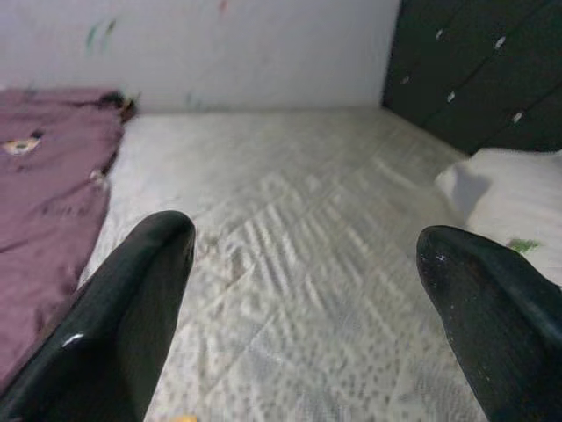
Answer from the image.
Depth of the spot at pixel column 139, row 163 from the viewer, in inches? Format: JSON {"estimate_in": 39.3}
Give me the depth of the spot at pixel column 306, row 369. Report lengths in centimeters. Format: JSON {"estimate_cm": 49.2}
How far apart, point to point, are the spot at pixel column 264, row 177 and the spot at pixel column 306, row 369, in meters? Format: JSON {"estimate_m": 0.582}
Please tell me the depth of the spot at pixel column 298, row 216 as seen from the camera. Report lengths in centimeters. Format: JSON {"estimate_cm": 82.1}
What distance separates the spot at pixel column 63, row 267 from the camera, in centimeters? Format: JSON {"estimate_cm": 60.4}
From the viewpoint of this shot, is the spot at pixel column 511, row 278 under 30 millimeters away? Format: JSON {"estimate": false}
